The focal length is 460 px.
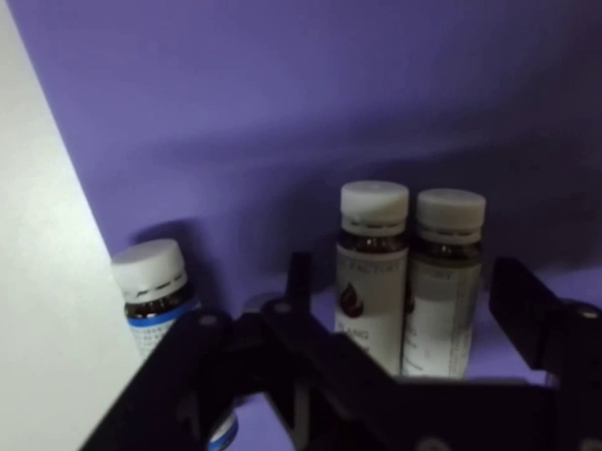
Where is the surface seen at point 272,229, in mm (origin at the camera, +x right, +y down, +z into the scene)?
(-10, 1, 167)

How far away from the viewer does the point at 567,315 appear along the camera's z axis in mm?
118

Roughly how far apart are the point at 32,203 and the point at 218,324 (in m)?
0.091

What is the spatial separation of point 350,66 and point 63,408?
171 mm

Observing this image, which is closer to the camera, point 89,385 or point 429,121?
point 429,121

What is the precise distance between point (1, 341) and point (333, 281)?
0.411ft

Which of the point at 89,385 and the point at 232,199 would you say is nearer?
the point at 232,199

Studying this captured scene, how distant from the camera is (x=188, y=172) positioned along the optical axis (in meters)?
0.159

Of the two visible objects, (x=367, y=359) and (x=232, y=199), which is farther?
(x=232, y=199)

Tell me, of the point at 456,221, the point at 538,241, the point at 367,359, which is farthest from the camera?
the point at 538,241

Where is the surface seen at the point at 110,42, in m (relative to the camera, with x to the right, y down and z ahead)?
(-0.059, -0.057, 0.146)

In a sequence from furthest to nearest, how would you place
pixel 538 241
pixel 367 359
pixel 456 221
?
pixel 538 241, pixel 456 221, pixel 367 359

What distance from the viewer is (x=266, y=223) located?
0.545ft

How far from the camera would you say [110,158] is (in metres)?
0.157

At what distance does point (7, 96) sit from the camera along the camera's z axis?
0.492 ft

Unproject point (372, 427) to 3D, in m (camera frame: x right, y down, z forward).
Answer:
(0.012, 0.032, 0.073)

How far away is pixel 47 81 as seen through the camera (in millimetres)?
149

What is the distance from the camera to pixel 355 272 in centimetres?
14.9

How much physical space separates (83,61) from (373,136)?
3.77 inches

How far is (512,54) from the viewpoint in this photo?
152 millimetres

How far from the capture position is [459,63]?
0.152 metres

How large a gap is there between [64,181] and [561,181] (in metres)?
0.176

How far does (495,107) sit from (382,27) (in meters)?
0.048
